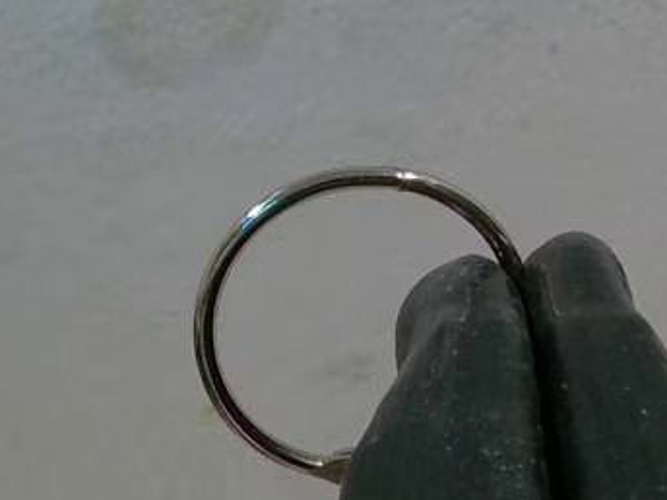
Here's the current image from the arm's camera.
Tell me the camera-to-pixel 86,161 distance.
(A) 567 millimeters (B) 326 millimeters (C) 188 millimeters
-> B
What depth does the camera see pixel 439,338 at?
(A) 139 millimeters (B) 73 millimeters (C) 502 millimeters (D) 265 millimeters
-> B
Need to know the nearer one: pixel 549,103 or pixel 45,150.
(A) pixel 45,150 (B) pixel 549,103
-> B
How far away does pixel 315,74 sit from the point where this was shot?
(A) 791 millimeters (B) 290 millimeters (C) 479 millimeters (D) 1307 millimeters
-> B
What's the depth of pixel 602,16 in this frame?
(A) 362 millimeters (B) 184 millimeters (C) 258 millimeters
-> C
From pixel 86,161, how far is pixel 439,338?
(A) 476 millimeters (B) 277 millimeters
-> B
